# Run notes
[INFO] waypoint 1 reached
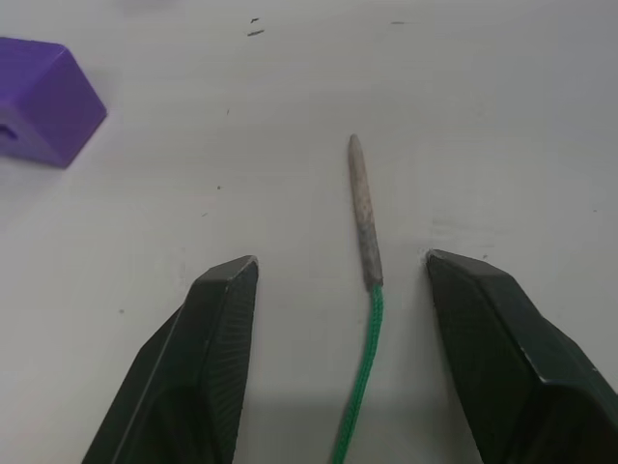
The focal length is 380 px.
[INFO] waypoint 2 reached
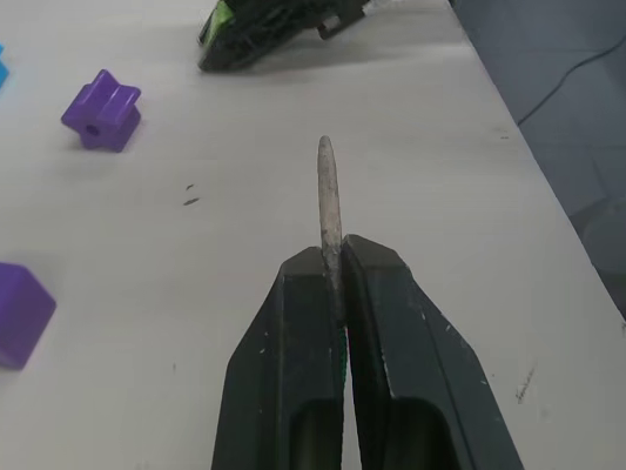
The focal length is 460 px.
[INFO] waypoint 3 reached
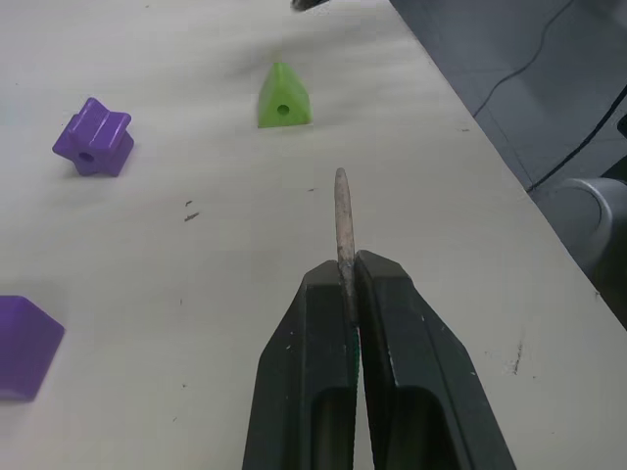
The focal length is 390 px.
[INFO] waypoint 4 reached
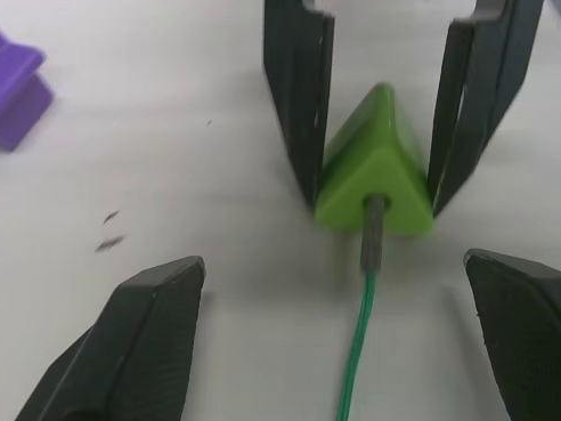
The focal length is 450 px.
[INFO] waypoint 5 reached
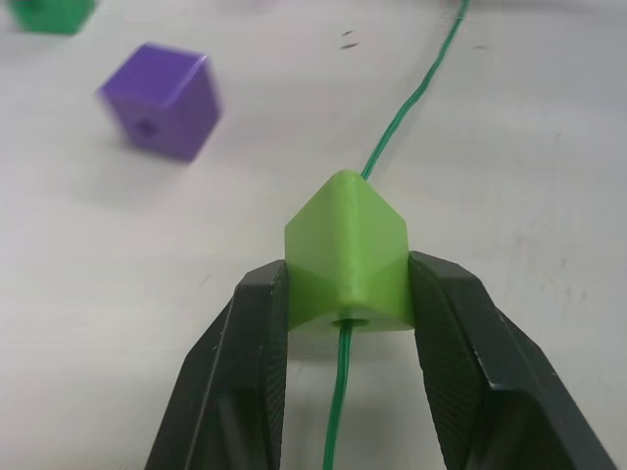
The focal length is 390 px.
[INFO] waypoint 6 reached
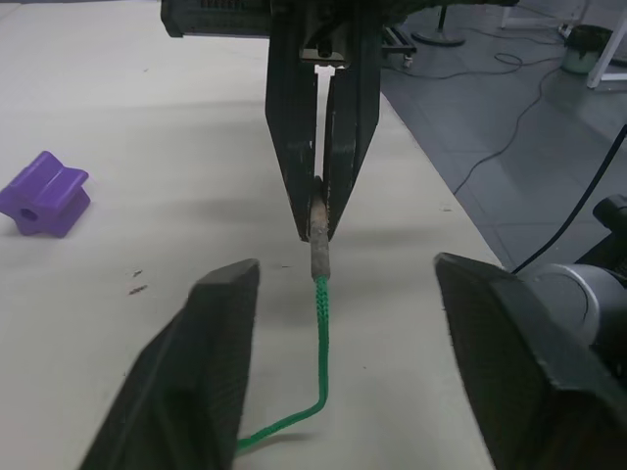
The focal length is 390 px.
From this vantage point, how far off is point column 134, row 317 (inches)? 6.1 inches
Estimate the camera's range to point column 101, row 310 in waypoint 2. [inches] 7.2 inches
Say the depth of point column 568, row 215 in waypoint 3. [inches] 13.1 inches
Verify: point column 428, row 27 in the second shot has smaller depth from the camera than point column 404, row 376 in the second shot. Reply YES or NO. NO
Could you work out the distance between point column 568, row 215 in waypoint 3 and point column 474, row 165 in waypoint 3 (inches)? 7.5 inches
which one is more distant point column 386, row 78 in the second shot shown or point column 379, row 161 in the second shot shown point column 386, row 78 in the second shot shown
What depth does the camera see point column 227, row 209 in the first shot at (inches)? 4.5 inches
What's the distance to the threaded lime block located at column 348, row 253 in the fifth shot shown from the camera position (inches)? 3.1 inches
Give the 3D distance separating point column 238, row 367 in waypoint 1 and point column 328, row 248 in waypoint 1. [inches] 1.7 inches
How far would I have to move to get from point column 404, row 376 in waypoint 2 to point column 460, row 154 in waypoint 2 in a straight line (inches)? 7.3 inches
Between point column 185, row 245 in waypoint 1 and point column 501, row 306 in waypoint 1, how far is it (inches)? 3.3 inches
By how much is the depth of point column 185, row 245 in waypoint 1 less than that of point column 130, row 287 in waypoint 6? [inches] 2.2 inches
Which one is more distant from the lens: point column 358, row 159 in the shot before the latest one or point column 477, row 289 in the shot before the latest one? point column 358, row 159 in the shot before the latest one
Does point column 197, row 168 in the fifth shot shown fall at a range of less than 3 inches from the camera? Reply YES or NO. NO
